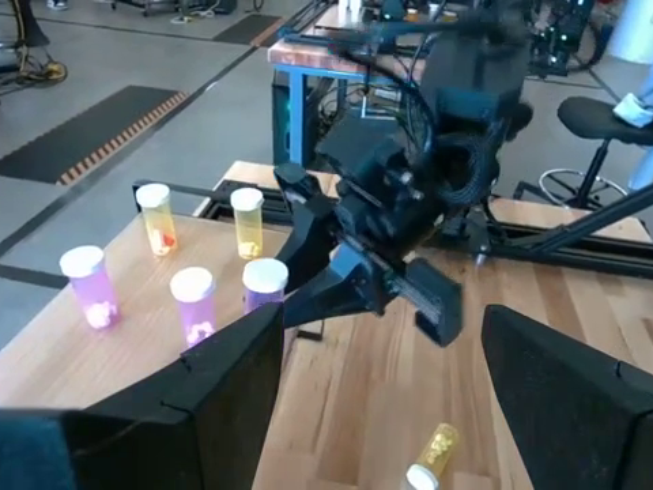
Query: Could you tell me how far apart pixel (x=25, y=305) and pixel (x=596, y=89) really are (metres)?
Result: 4.56
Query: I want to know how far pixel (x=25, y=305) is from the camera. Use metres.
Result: 1.67
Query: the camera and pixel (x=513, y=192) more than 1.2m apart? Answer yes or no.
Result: yes
